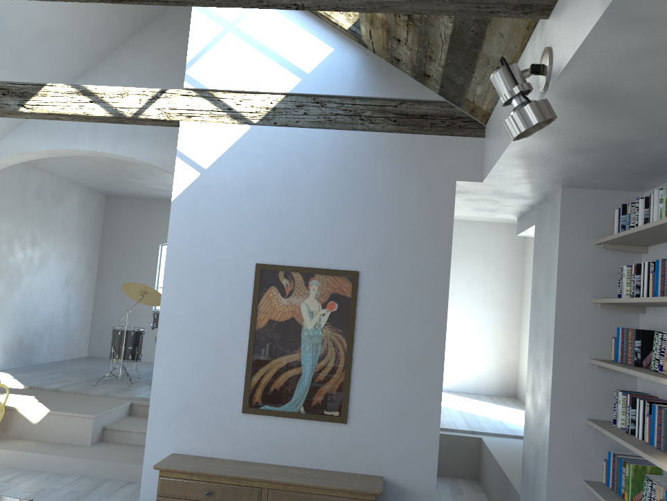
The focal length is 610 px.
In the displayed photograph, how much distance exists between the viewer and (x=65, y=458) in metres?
5.94

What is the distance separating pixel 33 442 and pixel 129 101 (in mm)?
3898

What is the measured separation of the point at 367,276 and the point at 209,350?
1.24m

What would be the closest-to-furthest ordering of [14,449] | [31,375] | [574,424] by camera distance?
[574,424], [14,449], [31,375]

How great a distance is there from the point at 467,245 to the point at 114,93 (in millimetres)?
7256

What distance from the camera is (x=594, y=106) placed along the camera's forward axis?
102 inches

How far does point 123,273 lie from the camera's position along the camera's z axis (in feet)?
36.6

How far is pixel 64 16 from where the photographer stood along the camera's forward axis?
17.1 ft

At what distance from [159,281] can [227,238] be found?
7.23 meters

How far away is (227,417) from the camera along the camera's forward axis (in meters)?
4.29

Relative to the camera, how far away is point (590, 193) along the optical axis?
4.18m

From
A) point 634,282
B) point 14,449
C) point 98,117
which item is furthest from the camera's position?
point 14,449

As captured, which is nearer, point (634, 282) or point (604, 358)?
point (634, 282)

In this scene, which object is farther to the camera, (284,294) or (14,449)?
(14,449)

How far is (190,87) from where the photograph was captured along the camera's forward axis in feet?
14.9

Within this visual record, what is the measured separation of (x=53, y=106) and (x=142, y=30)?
1718 mm

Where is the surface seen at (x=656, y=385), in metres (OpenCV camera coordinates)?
(1.98, 0.83, 3.75)

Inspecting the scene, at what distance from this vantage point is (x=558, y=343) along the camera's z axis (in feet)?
13.5

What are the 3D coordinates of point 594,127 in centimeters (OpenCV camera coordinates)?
(122, -57, 285)

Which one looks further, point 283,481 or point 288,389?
point 288,389

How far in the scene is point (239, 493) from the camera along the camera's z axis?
3.90 m

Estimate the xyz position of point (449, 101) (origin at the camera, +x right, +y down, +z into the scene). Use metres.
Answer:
(0.82, -1.06, 4.33)

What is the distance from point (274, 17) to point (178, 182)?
1406 millimetres
